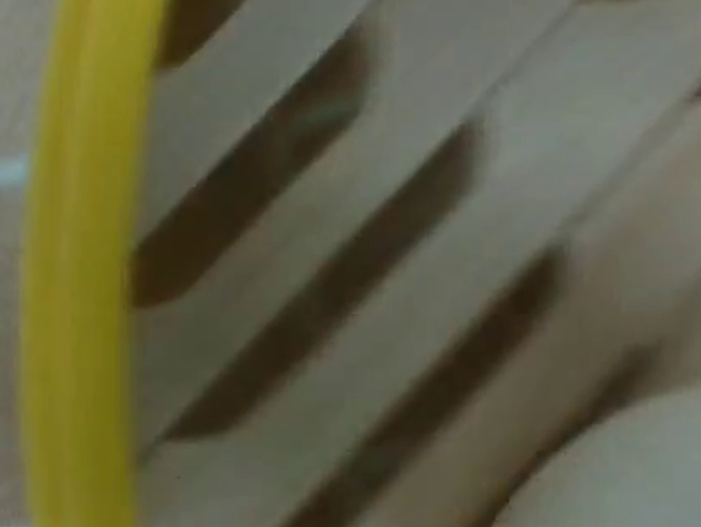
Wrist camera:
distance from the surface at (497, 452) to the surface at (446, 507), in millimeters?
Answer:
approx 8 millimeters
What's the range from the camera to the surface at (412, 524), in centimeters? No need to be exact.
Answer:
It's about 16 centimeters away.
